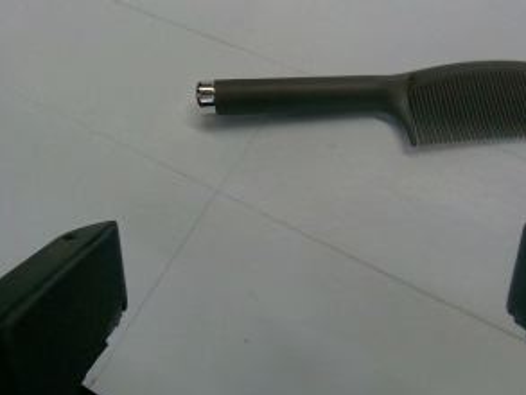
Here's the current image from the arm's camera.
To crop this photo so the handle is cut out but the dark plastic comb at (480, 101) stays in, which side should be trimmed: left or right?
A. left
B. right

A

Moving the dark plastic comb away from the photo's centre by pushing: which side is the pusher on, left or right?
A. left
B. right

A

